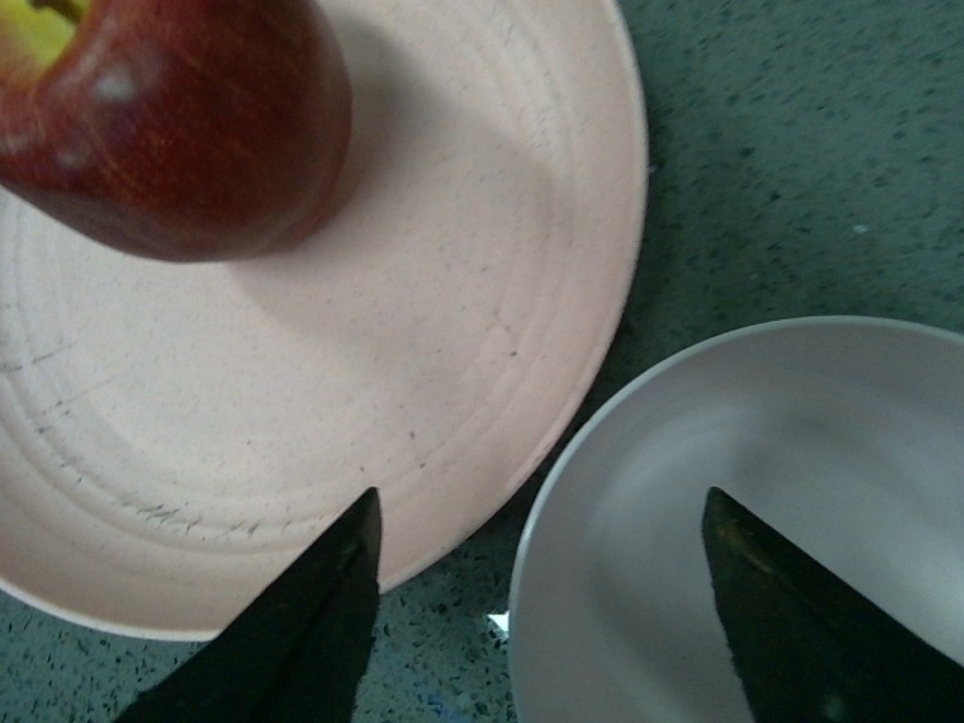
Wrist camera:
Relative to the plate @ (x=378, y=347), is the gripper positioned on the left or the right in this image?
right

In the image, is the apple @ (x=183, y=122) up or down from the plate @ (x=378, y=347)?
up

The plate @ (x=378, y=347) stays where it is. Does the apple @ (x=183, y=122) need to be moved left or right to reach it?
right

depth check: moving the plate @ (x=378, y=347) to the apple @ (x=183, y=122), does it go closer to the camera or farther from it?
closer

